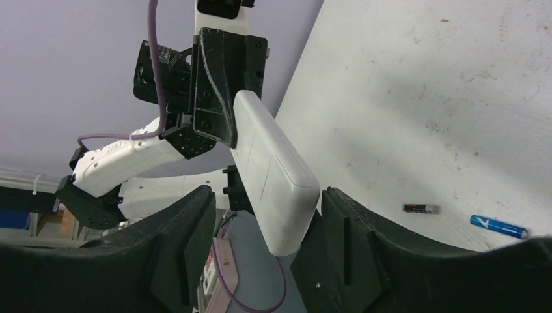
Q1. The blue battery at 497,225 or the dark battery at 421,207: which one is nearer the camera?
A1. The blue battery is nearer the lens.

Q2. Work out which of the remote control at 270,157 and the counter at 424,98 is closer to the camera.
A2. The closer one is the remote control.

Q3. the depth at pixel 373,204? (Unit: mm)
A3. Maybe 402 millimetres.

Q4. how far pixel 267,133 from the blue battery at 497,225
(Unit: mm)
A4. They're about 233 millimetres apart.

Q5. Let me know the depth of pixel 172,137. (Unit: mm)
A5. About 395 millimetres.

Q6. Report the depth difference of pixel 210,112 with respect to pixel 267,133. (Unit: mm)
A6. 96 millimetres more distance.

